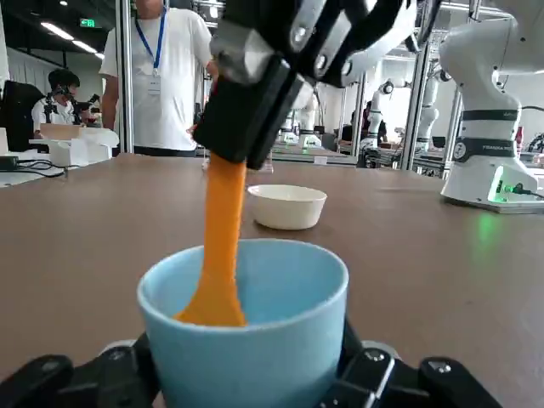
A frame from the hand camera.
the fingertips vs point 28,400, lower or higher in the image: Higher.
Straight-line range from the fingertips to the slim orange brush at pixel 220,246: 57 millimetres.
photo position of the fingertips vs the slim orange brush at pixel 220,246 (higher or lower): Lower.
